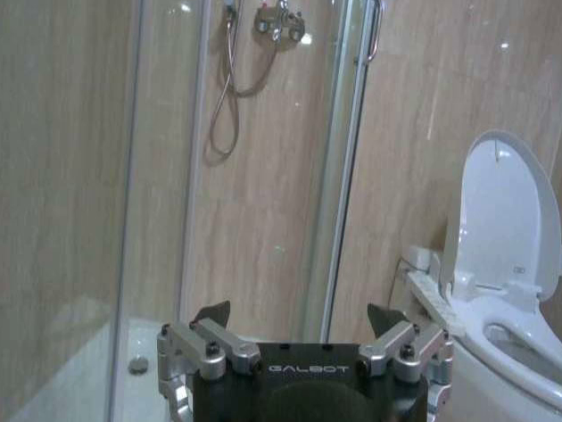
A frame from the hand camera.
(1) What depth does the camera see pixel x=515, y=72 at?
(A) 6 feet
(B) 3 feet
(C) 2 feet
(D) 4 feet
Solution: (D) 4 feet
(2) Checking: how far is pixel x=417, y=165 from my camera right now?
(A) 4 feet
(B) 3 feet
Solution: (A) 4 feet
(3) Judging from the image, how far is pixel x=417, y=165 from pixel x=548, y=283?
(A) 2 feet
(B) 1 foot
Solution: (A) 2 feet
